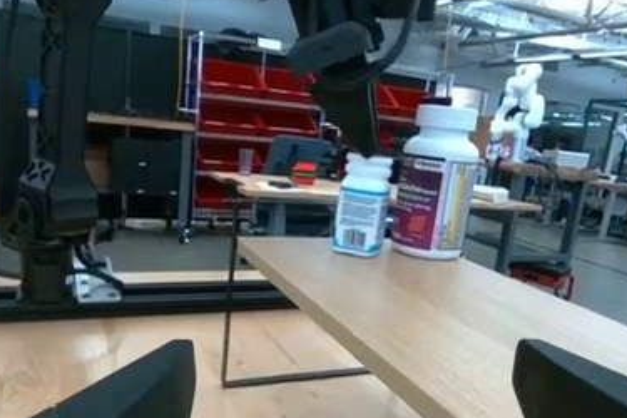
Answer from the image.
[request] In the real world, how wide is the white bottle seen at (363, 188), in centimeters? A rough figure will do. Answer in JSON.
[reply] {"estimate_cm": 4}
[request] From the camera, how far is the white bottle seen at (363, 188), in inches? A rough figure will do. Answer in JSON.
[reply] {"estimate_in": 17}
